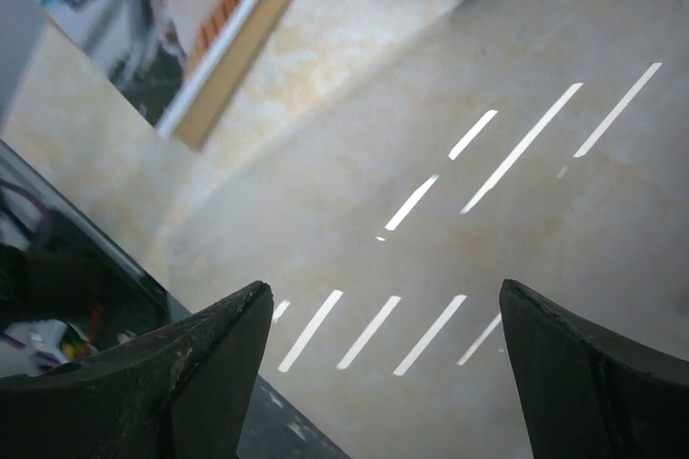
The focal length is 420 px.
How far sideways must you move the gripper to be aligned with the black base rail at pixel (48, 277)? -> left: 28.6 centimetres
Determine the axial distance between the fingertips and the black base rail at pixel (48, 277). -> 11.1 centimetres
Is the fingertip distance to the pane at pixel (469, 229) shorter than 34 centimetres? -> yes
